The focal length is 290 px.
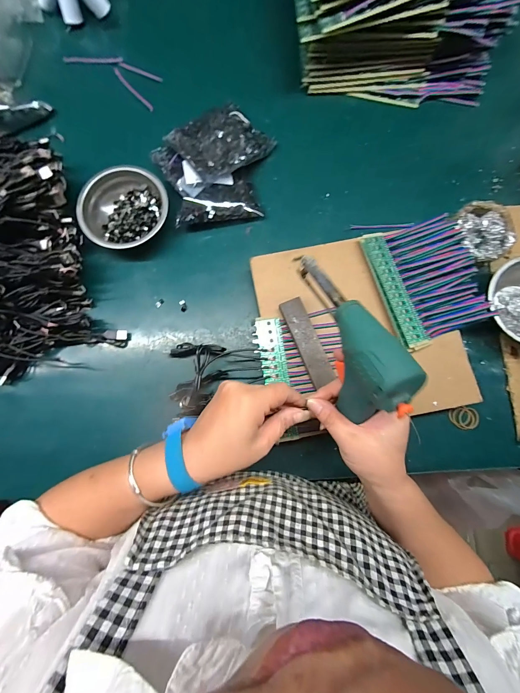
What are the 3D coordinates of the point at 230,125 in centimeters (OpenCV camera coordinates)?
(-4.7, -34.5, 44.5)

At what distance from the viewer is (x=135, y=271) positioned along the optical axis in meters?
0.445

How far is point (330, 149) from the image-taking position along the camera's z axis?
1.544 ft

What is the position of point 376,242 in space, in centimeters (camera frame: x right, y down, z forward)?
(16.2, -14.4, 39.5)

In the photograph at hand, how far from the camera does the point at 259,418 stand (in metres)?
0.253

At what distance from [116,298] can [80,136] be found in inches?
11.93

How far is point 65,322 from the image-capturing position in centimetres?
38.6

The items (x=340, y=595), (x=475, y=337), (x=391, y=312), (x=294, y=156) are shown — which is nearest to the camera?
(x=340, y=595)

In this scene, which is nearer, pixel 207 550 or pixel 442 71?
pixel 207 550

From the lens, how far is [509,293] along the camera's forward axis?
0.423 m

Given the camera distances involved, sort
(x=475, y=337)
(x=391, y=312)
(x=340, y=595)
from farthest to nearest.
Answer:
(x=475, y=337), (x=391, y=312), (x=340, y=595)

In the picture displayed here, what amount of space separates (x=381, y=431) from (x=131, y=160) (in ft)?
1.839

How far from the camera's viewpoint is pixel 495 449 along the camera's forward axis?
15.83 inches

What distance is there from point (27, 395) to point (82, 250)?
0.232m

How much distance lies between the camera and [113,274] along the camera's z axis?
445 mm

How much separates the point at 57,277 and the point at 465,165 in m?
0.651

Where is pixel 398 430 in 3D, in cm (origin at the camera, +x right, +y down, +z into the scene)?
(12.7, 7.7, 26.0)

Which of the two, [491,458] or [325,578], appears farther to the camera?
[491,458]

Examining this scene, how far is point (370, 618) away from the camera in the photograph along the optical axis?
0.208m

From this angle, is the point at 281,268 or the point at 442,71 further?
the point at 442,71

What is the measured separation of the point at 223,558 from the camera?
0.236 metres

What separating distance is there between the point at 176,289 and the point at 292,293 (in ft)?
0.587

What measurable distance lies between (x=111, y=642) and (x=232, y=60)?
0.751m
